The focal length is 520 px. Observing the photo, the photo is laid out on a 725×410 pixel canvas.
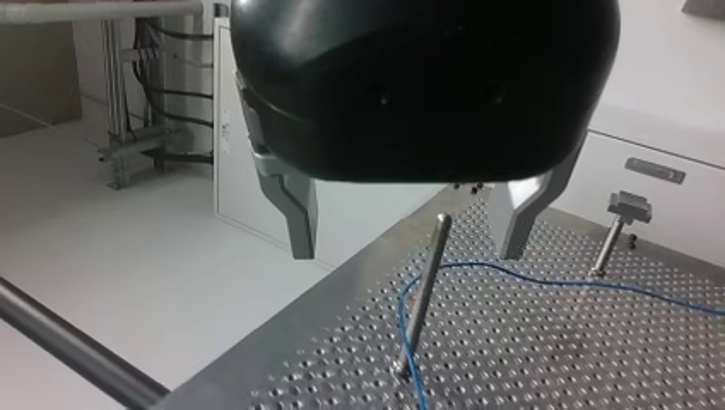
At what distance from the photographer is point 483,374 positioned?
47.0 cm

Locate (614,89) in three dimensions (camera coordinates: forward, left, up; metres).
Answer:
(1.144, -0.540, 0.289)

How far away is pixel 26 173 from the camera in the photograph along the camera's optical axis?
2000mm

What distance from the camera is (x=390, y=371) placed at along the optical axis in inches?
17.88

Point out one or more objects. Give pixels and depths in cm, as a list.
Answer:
- thin post (424, 282): 40.8 cm
- small headed pin (628, 207): 58.3 cm

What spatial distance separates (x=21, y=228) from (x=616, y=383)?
5.974ft

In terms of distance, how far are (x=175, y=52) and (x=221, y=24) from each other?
0.418 metres

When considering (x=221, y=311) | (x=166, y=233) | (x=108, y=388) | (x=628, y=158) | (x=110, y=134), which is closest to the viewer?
(x=108, y=388)

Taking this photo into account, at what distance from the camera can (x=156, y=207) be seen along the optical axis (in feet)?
6.303

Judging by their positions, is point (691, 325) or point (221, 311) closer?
point (691, 325)

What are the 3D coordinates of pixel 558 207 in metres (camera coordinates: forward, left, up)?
(1.286, -0.469, 0.034)

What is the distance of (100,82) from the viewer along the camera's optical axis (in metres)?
2.314

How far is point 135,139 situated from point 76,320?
847 mm

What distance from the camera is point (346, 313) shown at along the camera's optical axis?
51.3 cm

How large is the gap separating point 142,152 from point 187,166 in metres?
0.235

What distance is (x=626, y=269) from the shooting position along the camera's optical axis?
68.7cm

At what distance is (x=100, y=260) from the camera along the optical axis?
1.611 m

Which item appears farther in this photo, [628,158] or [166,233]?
[166,233]
